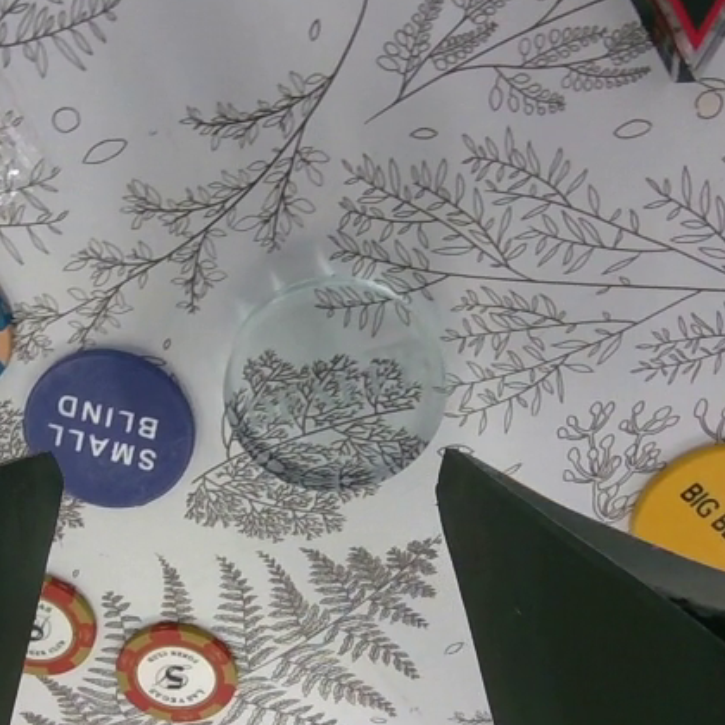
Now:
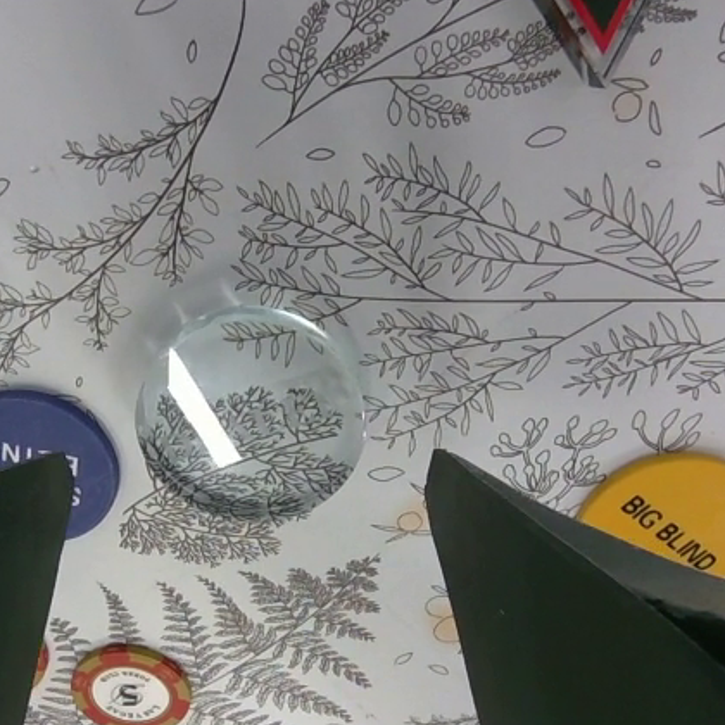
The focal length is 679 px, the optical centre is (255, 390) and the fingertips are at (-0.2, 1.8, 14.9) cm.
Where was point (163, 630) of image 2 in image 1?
[216, 609]
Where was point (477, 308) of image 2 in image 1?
[556, 289]
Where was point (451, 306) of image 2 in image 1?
[532, 286]
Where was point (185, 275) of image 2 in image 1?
[284, 242]
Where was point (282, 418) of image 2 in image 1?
[363, 388]
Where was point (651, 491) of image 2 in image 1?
[709, 479]
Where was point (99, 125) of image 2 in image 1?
[219, 93]
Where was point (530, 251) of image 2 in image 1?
[610, 236]
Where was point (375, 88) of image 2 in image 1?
[480, 75]
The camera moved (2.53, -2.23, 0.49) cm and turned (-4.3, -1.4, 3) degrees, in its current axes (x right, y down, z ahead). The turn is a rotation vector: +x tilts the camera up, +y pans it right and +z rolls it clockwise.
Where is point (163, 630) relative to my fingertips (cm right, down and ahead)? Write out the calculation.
In image 1: (216, 609)
Lens distortion: small
Corrected for the turn = (216, 609) rotated by (4.3, 1.4, -3) degrees = (243, 555)
Disparity in x = 243 − 163 = 80 px
Pixels from centre = 243 − 255 = -12 px
Depth = (focal length × move right − pixels from centre × move ahead) ÷ disparity = (679 × 2.53 − (-12) × 0.49) ÷ 80 = (1717.87 − (-5.88)) ÷ 80 = 1723.75 ÷ 80 = 21.5 cm
Right of the camera = (x − centre x) × depth ÷ focal length = (163 − 255) × 21.5 ÷ 679 = -2.9 cm
Down from the camera = (y − centre y) × depth ÷ focal length = (630 − 390) × 21.5 ÷ 679 = 7.6 cm
Offset = (right, down, depth) − fingertips = (-2.9, 7.6, 21.5) − (-0.2, 1.8, 14.9) = (-2.7, 5.8, 6.6) cm
Between the fingers? no
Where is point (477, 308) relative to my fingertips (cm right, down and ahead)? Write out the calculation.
In image 1: (556, 289)
Lens distortion: small
Corrected for the turn = (556, 289) rotated by (4.3, 1.4, -3) degrees = (574, 218)
Disparity in x = 574 − 477 = 97 px
Pixels from centre = 574 − 255 = 319 px
Depth = (focal length × move right − pixels from centre × move ahead) ÷ disparity = (679 × 2.53 − 319 × 0.49) ÷ 97 = (1717.87 − 156.31) ÷ 97 = 1561.56 ÷ 97 = 16.1 cm
Right of the camera = (x − centre x) × depth ÷ focal length = (477 − 255) × 16.1 ÷ 679 = 5.3 cm
Down from the camera = (y − centre y) × depth ÷ focal length = (308 − 390) × 16.1 ÷ 679 = -1.9 cm
Offset = (right, down, depth) − fingertips = (5.3, -1.9, 16.1) − (-0.2, 1.8, 14.9) = (5.5, -3.7, 1.2) cm
Between the fingers? no
